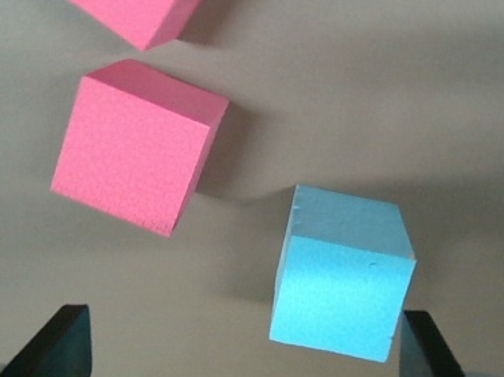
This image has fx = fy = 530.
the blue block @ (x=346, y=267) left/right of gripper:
right
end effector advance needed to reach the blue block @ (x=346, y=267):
8 centimeters
